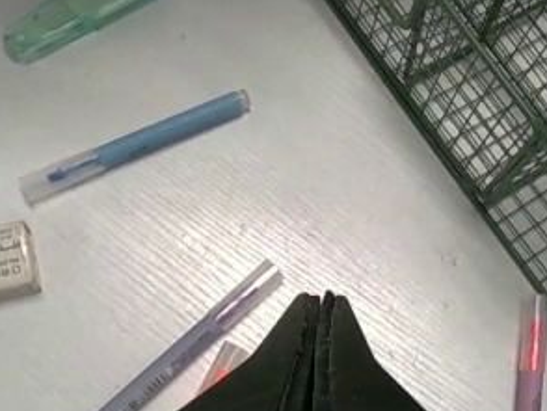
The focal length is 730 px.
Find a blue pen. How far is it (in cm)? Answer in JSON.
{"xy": [196, 119], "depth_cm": 37.2}
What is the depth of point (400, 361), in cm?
35.3
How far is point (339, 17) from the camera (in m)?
0.41
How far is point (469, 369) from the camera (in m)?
0.36
